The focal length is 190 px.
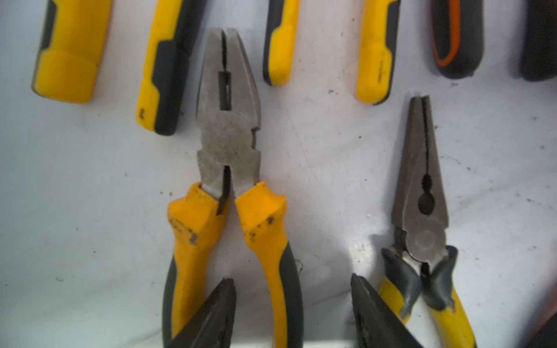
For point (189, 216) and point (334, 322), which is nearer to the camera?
point (189, 216)

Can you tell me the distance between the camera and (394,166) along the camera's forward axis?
93 mm

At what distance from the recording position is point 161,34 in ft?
0.24

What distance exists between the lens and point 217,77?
0.07m

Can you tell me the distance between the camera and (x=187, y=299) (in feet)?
0.27

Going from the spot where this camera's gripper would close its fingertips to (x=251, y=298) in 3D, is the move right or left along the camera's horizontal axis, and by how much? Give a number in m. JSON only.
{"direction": "left", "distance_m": 0.018}

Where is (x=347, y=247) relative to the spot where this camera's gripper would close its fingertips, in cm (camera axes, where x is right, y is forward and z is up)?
(2.9, 0.1, 1.7)

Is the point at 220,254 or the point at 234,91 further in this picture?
the point at 220,254

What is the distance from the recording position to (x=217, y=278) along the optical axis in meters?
0.10

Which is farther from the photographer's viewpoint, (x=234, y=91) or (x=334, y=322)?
(x=334, y=322)

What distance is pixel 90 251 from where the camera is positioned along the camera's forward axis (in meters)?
0.09

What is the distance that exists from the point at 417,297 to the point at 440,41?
0.339 ft

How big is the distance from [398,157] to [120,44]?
0.13m

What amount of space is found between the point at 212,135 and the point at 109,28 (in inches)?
2.64

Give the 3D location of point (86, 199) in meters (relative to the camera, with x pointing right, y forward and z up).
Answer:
(-0.095, 0.092, -0.011)

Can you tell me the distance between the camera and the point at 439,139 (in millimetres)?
92

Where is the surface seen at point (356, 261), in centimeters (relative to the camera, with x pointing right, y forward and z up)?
(3.4, 9.7, -4.0)

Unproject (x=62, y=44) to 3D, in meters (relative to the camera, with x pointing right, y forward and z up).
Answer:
(-0.084, 0.073, 0.045)

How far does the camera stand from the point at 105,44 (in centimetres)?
8.6

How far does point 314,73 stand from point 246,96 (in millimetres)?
34

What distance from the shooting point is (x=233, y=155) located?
7.7 centimetres

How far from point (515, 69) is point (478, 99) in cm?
2.0

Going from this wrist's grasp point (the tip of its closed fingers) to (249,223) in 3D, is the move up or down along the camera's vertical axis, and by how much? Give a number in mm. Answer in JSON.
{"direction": "up", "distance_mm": 33}

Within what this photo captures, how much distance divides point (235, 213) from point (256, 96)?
0.05m

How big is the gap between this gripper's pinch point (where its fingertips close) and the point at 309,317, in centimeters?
2.2
